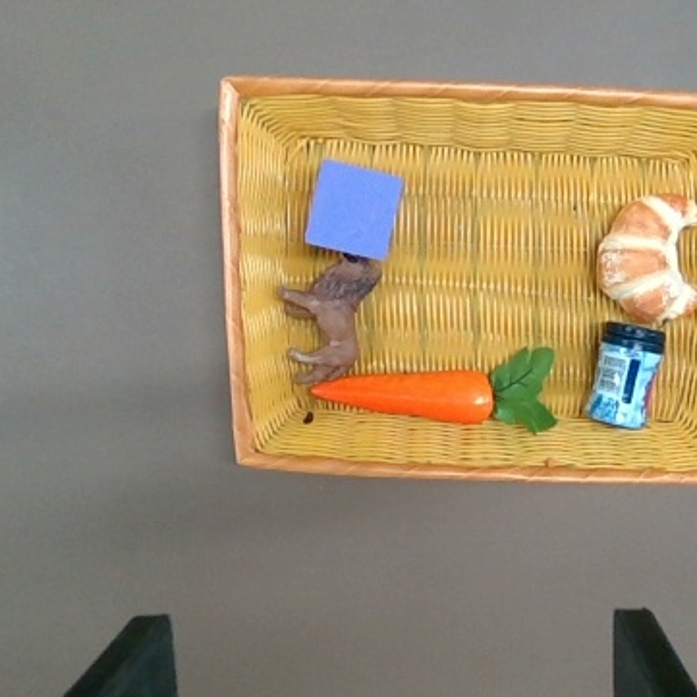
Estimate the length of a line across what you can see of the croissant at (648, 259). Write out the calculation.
Real span ≈ 9.6 cm
Edges: (643, 198), (655, 323)
Span in pixels = √((655 - 643)² + (323 - 198)²) = 126 px
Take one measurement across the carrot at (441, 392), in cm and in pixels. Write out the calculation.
Real span ≈ 17.5 cm
Edges: (317, 396), (539, 389)
Span in pixels = √((539 - 317)² + (396 - 389)²) = 222 px
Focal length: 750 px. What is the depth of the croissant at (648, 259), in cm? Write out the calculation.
Distance from the camera = focal length · real span / span in pixels = 750 · 9.6 / 126 = 57.1 cm
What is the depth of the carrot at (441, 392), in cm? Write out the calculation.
Distance from the camera = focal length · real span / span in pixels = 750 · 17.5 / 222 = 59.1 cm
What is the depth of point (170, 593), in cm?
63.3
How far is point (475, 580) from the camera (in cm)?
63.6
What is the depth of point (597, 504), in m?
0.631
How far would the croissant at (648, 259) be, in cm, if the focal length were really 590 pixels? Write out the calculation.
Distance from the camera = focal length · real span / span in pixels = 590 · 9.6 / 126 = 45.0 cm
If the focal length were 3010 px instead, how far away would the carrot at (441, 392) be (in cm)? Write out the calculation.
Distance from the camera = focal length · real span / span in pixels = 3010 · 17.5 / 222 = 237.3 cm
